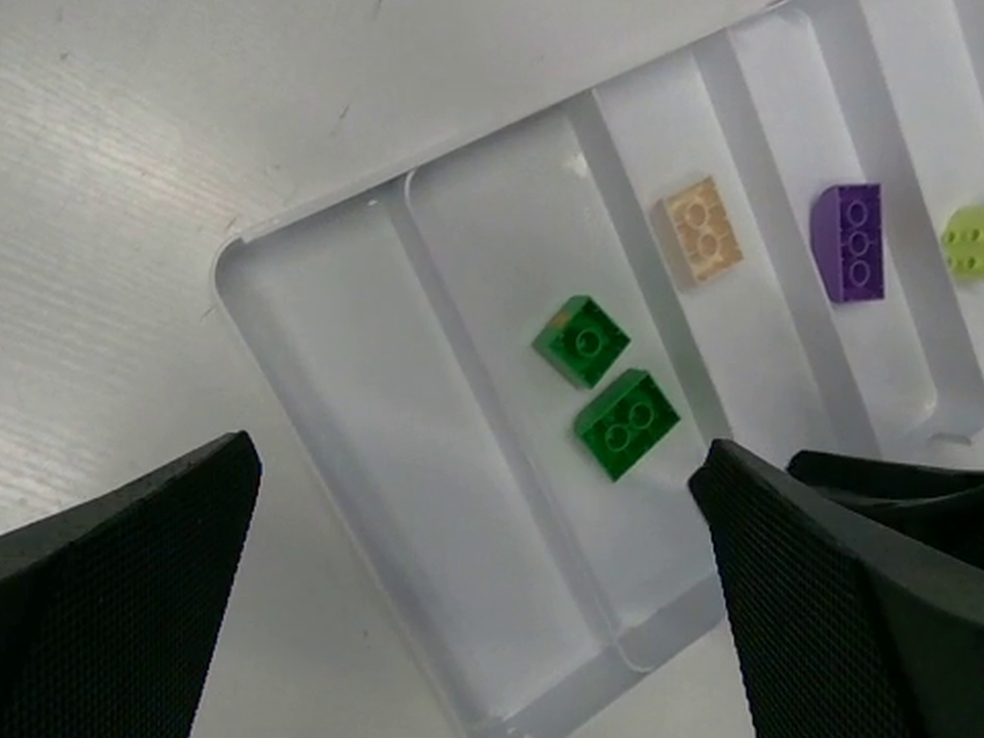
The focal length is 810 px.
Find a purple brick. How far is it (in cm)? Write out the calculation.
Pixel: (851, 240)
Endpoints: (845, 185), (848, 302)
Apparent size = √((848 − 845)² + (302 − 185)²) = 117 px
Real size ≈ 6.3 cm
Depth = focal length × real size / apparent size = 810 × 6.3 / 117 = 43.6 cm
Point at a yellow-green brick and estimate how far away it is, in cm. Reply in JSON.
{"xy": [980, 240], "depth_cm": 46.1}
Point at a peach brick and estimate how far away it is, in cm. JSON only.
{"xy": [700, 234], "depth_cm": 39.7}
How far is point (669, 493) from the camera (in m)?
0.425
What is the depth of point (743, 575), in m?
0.128
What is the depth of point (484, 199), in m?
0.379
